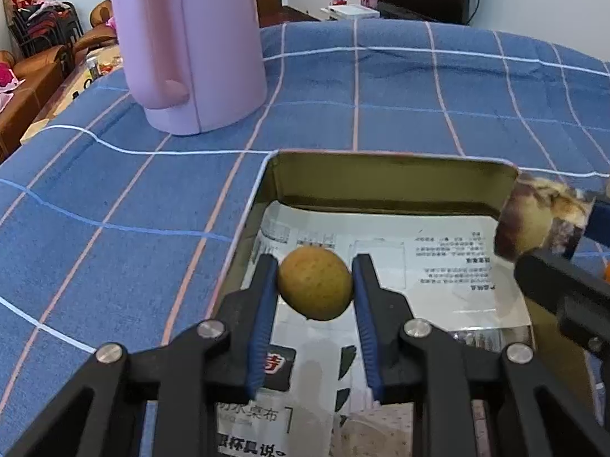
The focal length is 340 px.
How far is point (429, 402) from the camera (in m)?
0.053
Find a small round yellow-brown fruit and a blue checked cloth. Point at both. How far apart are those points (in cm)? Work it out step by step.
Small round yellow-brown fruit: at (315, 282), depth: about 10.1 cm
Blue checked cloth: at (101, 221), depth: about 21.2 cm
Offset in the image plane: about 15.5 cm
Depth offset = 21.2 - 10.1 = 11.1 cm
Total distance = sqrt(offset in the image plane^2 + depth offset^2) = sqrt(15.5^2 + 11.1^2) = 19.1 cm
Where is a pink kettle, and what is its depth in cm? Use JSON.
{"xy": [191, 15], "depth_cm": 24.1}
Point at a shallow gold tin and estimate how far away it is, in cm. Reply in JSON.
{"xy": [379, 182], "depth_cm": 20.1}
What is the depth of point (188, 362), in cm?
6.3
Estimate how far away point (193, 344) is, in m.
0.069
